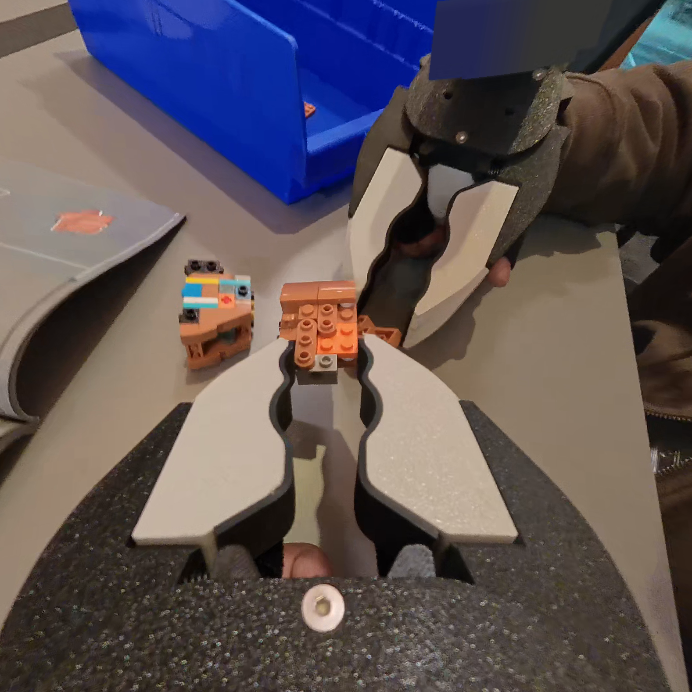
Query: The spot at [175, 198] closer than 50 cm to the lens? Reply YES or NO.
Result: YES
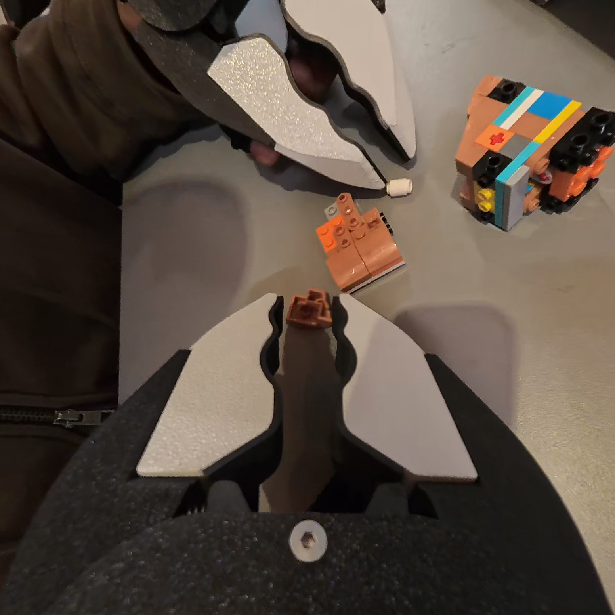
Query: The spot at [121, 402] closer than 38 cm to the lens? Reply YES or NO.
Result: YES
